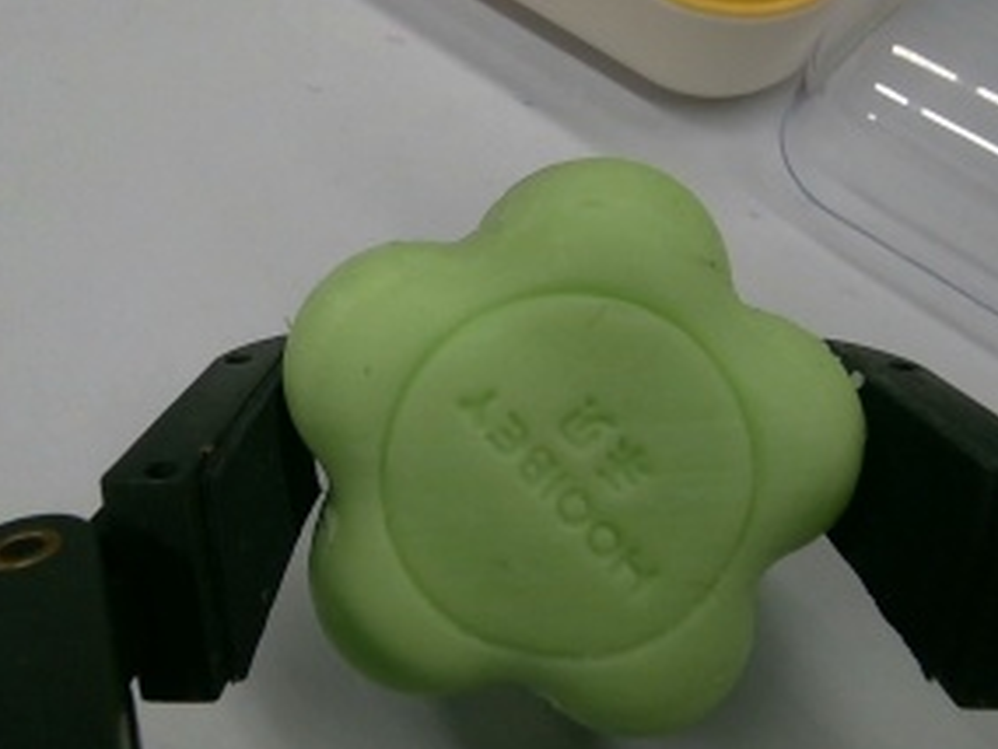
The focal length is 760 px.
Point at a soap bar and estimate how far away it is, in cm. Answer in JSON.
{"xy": [583, 432], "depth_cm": 7.0}
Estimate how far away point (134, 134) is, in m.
0.16
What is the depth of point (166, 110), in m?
0.17
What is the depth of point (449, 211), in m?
0.15
